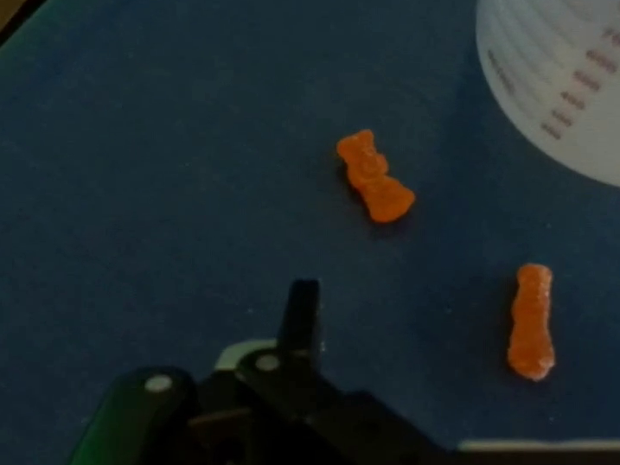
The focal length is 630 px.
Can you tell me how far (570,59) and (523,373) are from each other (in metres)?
0.083

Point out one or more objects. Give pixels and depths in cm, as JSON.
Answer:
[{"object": "orange gummy", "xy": [531, 325], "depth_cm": 16.9}]

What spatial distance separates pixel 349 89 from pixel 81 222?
89 millimetres

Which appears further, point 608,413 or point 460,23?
point 460,23

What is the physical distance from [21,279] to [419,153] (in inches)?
4.71

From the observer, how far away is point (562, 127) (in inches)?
6.19

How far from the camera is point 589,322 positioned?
0.171m

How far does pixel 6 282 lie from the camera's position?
0.609ft

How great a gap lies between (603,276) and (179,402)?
0.125 meters

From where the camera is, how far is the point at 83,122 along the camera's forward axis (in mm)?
198

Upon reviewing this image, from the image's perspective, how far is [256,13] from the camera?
205mm

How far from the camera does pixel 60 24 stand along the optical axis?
208mm

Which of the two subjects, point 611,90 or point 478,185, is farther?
point 478,185

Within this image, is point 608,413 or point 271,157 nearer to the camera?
point 608,413

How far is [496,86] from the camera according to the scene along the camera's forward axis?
0.590 feet

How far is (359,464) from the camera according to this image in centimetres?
8.4

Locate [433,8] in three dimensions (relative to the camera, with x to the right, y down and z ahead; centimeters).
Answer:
(4.0, -7.3, 20.2)

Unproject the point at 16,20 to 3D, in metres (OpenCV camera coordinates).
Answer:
(-0.160, -0.117, 0.363)
